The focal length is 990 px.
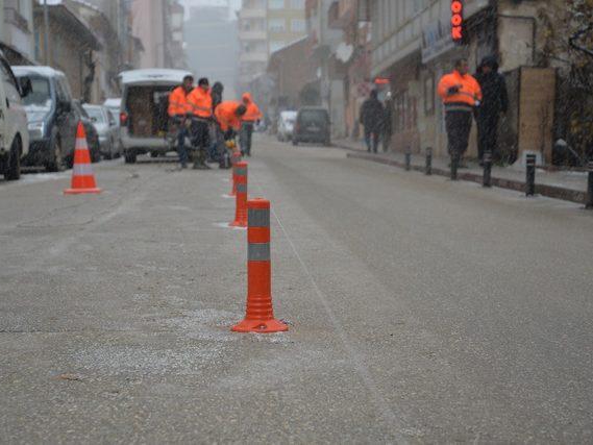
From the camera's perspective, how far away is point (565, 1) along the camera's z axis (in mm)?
18678

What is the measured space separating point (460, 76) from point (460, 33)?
18.7 feet

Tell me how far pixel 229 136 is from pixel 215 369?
1631 centimetres

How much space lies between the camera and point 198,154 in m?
19.8

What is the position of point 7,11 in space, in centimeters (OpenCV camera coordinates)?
(-964, -703, 3278)

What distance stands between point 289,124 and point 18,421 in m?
53.5

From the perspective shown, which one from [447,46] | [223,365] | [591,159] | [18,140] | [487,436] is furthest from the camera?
[447,46]

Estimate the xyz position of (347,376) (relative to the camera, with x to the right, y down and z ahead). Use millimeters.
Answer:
(214, 647, 4136)

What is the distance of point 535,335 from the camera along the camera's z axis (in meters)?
4.99

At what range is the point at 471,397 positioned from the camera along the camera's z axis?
384 centimetres

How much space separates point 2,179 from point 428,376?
1434cm

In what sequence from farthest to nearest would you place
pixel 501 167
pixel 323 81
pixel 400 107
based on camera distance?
1. pixel 323 81
2. pixel 400 107
3. pixel 501 167

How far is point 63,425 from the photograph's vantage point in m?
3.47

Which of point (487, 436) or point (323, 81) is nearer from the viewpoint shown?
point (487, 436)

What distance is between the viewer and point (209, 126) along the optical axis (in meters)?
19.7

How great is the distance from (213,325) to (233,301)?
0.71m

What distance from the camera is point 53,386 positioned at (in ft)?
13.0

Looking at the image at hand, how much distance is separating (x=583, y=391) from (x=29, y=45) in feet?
117

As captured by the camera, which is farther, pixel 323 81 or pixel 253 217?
pixel 323 81

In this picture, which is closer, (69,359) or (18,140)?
(69,359)

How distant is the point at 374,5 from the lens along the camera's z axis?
138 ft

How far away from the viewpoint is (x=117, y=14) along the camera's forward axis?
73080 millimetres

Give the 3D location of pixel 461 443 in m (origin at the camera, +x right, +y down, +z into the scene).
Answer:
(0.55, 0.74, 3.30)
